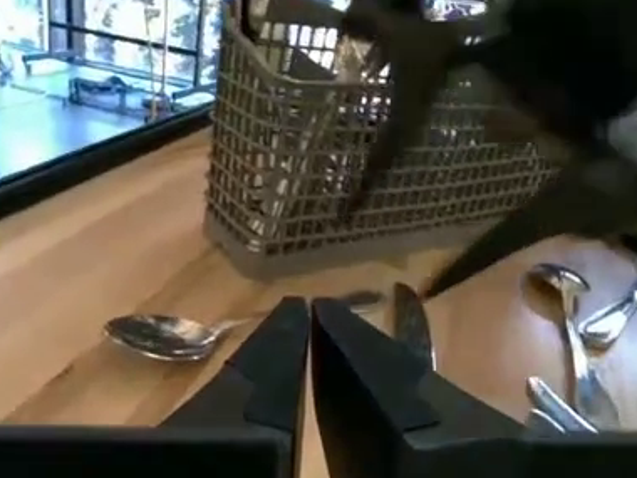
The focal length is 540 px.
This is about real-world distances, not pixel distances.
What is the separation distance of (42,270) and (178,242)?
10.2 cm

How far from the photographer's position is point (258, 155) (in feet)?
1.11

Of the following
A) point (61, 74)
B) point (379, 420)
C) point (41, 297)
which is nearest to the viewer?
point (379, 420)

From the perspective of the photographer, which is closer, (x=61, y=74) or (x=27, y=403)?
(x=27, y=403)

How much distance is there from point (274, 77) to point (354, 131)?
0.07m

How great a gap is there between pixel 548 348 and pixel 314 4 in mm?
264

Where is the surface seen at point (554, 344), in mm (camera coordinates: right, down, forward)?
(149, 68, 369)

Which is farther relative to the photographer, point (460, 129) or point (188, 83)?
point (188, 83)

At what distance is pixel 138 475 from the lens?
3.3 centimetres

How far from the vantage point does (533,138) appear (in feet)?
0.81

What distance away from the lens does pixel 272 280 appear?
37.7 centimetres

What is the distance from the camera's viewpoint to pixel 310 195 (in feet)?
1.19

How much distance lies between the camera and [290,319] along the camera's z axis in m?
0.09

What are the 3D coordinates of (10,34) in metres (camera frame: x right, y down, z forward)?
(-1.956, -1.306, 3.212)

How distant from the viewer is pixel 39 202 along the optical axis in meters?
0.41

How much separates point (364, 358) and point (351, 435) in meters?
0.01

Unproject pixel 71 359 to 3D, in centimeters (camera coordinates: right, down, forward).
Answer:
(-12.9, 6.3, 26.9)

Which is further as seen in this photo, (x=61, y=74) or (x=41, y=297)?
(x=61, y=74)

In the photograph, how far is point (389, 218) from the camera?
415 millimetres

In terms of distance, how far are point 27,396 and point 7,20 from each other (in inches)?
147.55

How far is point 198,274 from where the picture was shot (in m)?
0.37

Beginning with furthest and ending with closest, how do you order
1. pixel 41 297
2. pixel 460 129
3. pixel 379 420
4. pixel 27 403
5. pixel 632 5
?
pixel 460 129
pixel 41 297
pixel 27 403
pixel 632 5
pixel 379 420

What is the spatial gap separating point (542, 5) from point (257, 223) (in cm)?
20.6
